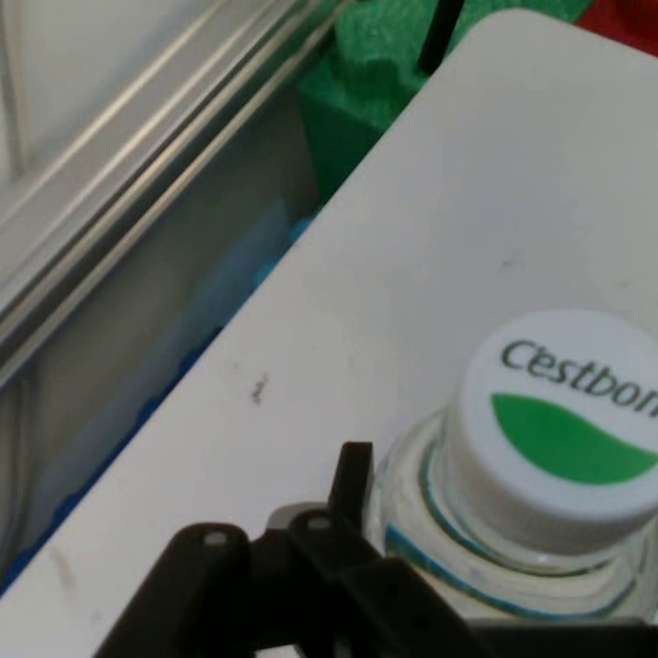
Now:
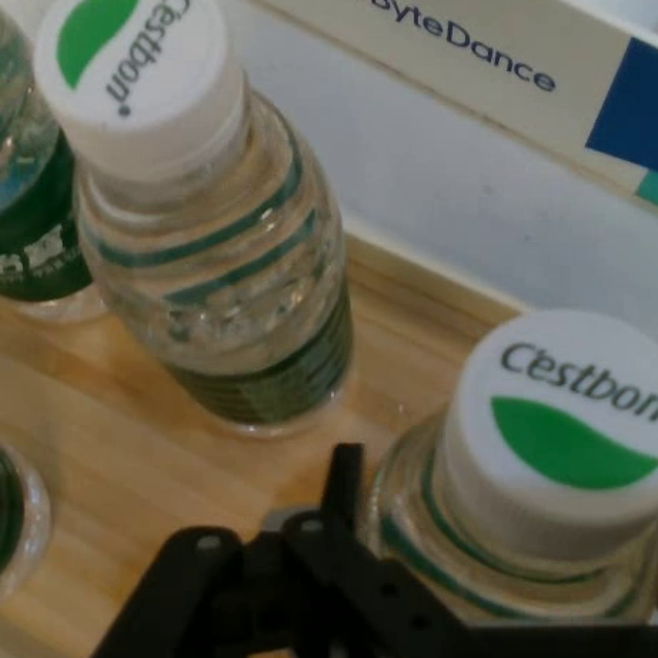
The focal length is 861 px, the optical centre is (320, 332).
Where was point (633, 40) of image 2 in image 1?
out of view
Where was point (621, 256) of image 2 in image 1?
out of view
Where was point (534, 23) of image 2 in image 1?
out of view
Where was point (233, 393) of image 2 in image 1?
out of view
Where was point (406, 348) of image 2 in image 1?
out of view
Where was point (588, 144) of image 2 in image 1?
out of view
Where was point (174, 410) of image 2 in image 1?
out of view
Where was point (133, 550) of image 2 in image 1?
out of view
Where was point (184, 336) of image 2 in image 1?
out of view
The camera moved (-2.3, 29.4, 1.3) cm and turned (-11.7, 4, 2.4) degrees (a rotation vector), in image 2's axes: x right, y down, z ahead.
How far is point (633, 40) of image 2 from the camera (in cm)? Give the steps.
Match in image 1: out of view, so can't triangulate
Estimated depth: about 25.5 cm
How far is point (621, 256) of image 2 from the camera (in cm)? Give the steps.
Match in image 1: out of view, so can't triangulate
Estimated depth: about 31.7 cm
